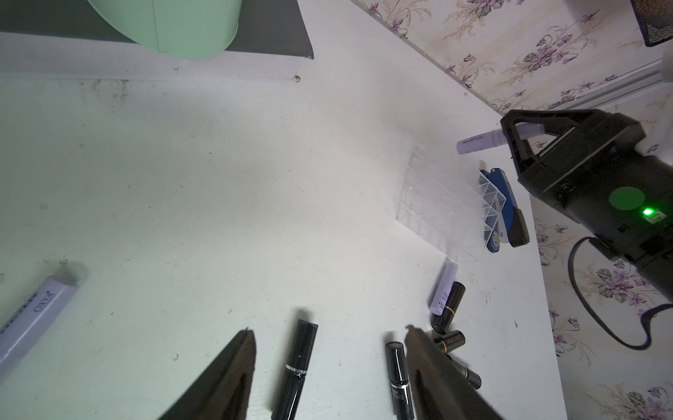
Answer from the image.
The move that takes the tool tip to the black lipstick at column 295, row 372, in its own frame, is 3.2 centimetres left, 12.9 centimetres down and 6.2 centimetres forward.
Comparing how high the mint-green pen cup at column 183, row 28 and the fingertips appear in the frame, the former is higher.
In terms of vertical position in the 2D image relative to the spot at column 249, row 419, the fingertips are further up.
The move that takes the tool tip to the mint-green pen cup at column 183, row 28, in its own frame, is 10.4 centimetres left, 11.8 centimetres up and 13.7 centimetres forward.
